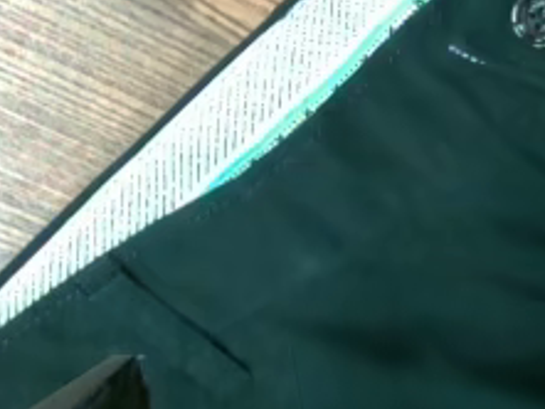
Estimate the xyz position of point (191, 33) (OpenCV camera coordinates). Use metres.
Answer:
(-0.020, -0.044, 0.211)

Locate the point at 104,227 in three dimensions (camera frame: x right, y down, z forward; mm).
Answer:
(-41, 5, 219)

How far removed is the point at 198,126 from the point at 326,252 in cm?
4.7

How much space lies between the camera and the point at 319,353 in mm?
224

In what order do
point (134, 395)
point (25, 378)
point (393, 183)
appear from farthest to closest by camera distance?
point (25, 378) → point (393, 183) → point (134, 395)

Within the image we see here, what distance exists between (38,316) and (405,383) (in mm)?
97

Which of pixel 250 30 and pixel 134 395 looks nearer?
pixel 134 395

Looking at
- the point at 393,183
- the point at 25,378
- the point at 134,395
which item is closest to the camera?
the point at 134,395

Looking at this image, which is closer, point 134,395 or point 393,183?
point 134,395

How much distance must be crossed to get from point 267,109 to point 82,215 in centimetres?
5.4

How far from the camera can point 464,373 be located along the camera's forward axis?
0.724 feet

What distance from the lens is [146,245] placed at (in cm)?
22.2

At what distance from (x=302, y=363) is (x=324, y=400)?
1.2 centimetres

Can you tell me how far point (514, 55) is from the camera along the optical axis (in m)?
0.199

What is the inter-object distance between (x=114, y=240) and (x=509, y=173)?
103mm

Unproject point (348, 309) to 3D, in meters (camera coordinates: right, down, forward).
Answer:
(0.021, 0.028, 0.221)

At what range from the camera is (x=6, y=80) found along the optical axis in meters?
0.218

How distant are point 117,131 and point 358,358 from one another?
8.8 centimetres

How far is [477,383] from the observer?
0.221 m

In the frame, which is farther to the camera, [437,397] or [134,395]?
[437,397]

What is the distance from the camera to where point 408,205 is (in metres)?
0.211

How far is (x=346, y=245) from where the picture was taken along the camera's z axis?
0.217 meters

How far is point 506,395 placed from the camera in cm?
22.1
